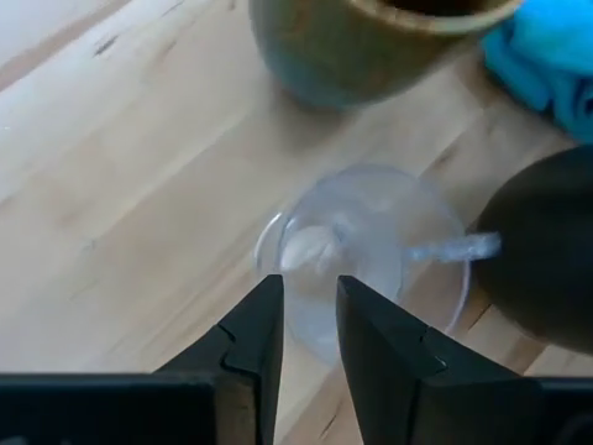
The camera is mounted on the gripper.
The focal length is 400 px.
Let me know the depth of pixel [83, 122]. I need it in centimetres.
Pixel [83, 122] sits 20.6 centimetres from the camera.
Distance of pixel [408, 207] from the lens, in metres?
The camera sees pixel [408, 207] at a depth of 0.243 metres.
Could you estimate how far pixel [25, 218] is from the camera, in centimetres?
From where the picture was taken, pixel [25, 218] is about 19.6 centimetres away.
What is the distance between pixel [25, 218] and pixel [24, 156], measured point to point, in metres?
The 3D distance between pixel [25, 218] and pixel [24, 156] comes to 0.032 metres.
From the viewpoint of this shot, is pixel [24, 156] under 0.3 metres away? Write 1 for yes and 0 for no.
1
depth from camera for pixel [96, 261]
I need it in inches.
The distance between the lens and pixel [96, 261] is 7.9 inches.
